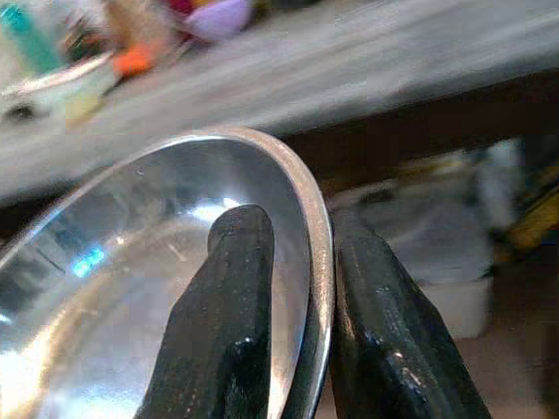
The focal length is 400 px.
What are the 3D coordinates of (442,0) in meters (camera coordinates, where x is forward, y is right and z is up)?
(0.535, 0.214, 0.275)

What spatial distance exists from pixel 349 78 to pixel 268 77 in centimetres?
12.9

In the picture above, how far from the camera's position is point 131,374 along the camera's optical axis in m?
0.150

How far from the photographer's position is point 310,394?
0.067 m

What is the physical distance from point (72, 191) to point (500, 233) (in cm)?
93.0

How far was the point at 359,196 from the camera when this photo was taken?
0.960m

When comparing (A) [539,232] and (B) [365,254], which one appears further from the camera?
(A) [539,232]

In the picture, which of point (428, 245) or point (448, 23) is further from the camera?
point (428, 245)

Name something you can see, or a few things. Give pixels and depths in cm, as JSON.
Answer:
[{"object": "plate", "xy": [103, 302], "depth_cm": 18.0}]

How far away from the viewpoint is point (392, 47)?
0.442 metres

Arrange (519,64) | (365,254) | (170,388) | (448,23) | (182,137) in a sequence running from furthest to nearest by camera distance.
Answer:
(448,23) → (519,64) → (182,137) → (365,254) → (170,388)

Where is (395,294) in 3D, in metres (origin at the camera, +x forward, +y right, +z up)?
(0.067, 0.019, -0.014)

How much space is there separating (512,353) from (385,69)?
77.6 centimetres

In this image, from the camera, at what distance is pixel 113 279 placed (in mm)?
185

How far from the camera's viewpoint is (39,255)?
0.184 metres

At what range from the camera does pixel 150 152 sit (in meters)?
0.172

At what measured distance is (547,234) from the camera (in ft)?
2.882

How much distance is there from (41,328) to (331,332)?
0.529ft
